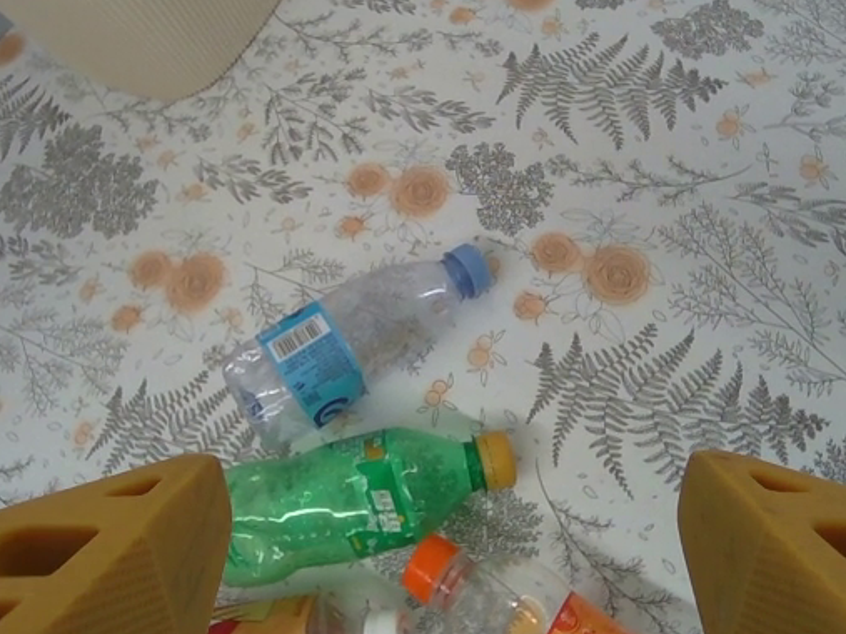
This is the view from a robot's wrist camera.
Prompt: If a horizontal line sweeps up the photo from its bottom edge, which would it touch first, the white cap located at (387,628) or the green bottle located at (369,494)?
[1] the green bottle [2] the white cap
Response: 2

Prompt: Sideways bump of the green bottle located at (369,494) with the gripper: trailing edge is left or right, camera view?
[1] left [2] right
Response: 2

